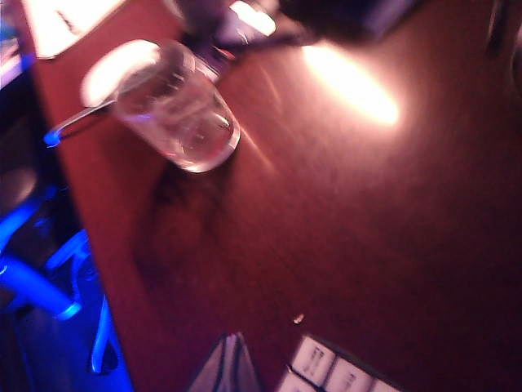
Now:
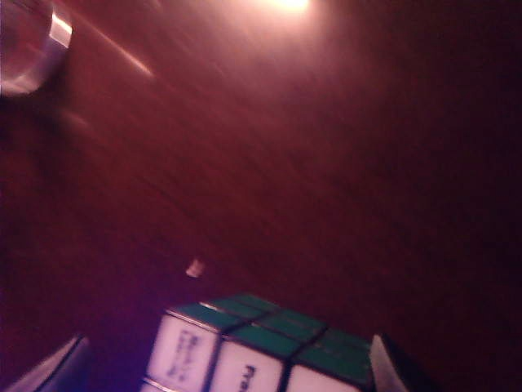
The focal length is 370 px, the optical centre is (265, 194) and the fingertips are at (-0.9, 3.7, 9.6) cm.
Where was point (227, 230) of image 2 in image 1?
[324, 296]
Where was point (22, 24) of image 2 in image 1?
[215, 134]
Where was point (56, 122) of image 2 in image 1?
[218, 197]
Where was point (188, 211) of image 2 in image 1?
[300, 278]
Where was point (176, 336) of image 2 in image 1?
[312, 350]
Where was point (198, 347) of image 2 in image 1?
[323, 358]
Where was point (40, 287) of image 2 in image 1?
[190, 306]
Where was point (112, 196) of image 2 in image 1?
[250, 256]
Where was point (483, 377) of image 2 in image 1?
out of view
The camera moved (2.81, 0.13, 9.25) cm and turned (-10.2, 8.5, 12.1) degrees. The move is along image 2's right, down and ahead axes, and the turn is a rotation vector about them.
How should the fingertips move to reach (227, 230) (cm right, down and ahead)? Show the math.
Same point in image 1: (324, 296)
Lens distortion: small
Corrected for the turn = (324, 296) rotated by (10.2, -8.5, -12.1) degrees = (280, 219)
Parallax in x = 280 - 227 = 53 px
Pixels from centre = 280 - 265 = 15 px
Depth = (focal length · move right - pixels from centre · move ahead) / parallax = (370 · 2.81 - 15 · 9.25) / 53 = (1039.7 - 138.75) / 53 = 900.95 / 53 = 17.0 cm
Right of the camera = (x - centre x) · depth / focal length = (227 - 265) · 17.0 / 370 = -1.7 cm
Down from the camera = (y - centre y) · depth / focal length = (230 - 194) · 17.0 / 370 = 1.7 cm
From the fingertips = (right, down, depth) - fingertips = (-1.7, 1.7, 17.0) - (-0.9, 3.7, 9.6) = (-0.8, -2.0, 7.4) cm
Is that point where the fingertips would close? no
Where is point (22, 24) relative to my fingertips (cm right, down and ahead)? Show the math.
Same point in image 1: (215, 134)
Lens distortion: small
Corrected for the turn = (215, 134) rotated by (10.2, -8.5, -12.1) degrees = (134, 80)
Parallax in x = 134 - 22 = 112 px
Pixels from centre = 134 - 265 = -131 px
Depth = (focal length · move right - pixels from centre · move ahead) / parallax = (370 · 2.81 - (-131) · 9.25) / 112 = (1039.7 - (-1211.75)) / 112 = 2251.45 / 112 = 20.1 cm
Right of the camera = (x - centre x) · depth / focal length = (22 - 265) · 20.1 / 370 = -13.2 cm
Down from the camera = (y - centre y) · depth / focal length = (24 - 194) · 20.1 / 370 = -9.2 cm
From the fingertips = (right, down, depth) - fingertips = (-13.2, -9.2, 20.1) - (-0.9, 3.7, 9.6) = (-12.3, -12.9, 10.5) cm
Is that point where the fingertips would close? no
